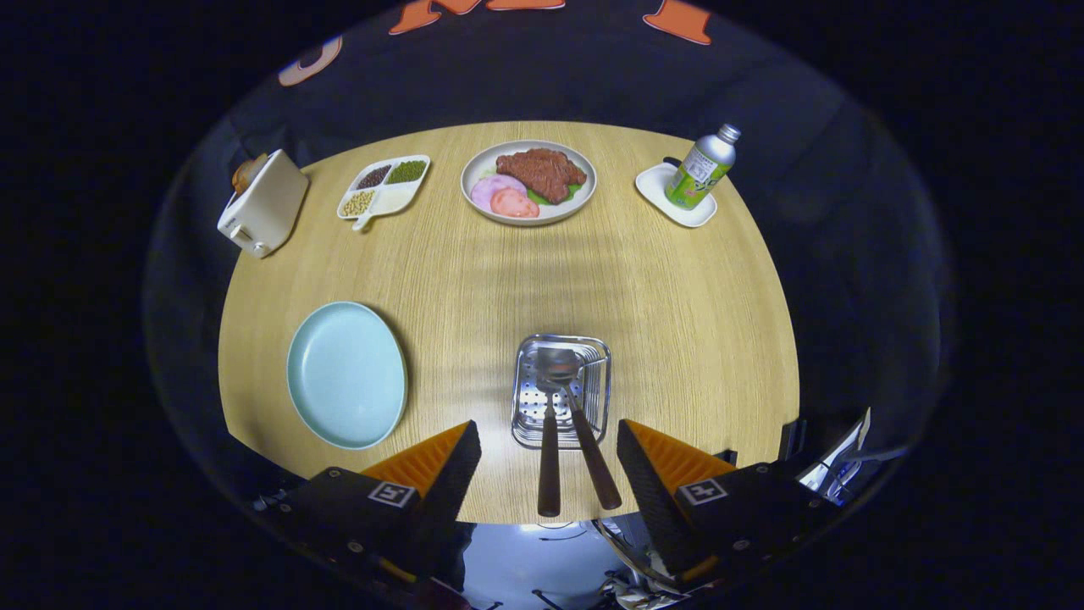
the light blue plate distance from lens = 0.283 metres
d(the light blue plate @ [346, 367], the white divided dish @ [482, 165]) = 0.394 metres
